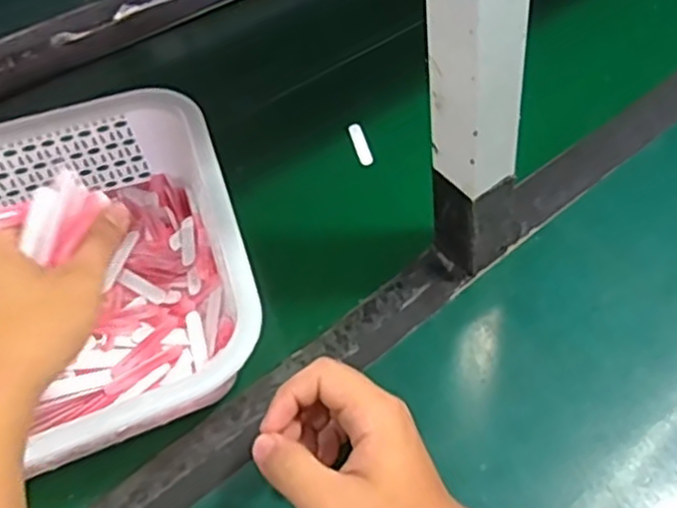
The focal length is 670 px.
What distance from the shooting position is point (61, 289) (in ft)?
1.237

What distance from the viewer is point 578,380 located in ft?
1.483

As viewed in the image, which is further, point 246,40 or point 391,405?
point 246,40

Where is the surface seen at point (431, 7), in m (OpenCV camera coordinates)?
(0.049, -0.132, 0.347)

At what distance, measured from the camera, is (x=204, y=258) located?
20.13 inches

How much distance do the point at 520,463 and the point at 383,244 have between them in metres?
0.203

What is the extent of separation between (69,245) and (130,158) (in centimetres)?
19.3

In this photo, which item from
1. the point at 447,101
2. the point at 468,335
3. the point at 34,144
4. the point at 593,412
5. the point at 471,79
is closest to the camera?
the point at 471,79

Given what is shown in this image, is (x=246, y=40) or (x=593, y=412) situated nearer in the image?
(x=593, y=412)

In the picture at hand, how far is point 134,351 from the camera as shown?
0.504 meters

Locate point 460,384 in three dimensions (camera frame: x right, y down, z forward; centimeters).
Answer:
(8.5, 8.8, 46.5)

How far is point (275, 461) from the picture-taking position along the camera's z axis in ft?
1.222

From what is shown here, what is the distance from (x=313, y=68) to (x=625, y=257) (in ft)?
1.563

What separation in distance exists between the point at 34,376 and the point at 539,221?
357 mm

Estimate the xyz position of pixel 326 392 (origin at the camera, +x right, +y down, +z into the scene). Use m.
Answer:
(-0.003, 0.073, 0.386)

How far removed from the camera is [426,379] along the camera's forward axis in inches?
18.54

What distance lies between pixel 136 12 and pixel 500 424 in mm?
578

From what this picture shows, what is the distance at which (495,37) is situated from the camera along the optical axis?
33.5 centimetres

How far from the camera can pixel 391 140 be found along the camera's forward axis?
601mm

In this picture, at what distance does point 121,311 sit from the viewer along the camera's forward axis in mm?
517

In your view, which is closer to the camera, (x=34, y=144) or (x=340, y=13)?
(x=34, y=144)

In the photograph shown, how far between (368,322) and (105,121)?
0.842 feet

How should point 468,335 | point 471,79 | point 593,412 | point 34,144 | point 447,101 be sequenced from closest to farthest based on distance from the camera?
point 471,79, point 447,101, point 593,412, point 468,335, point 34,144
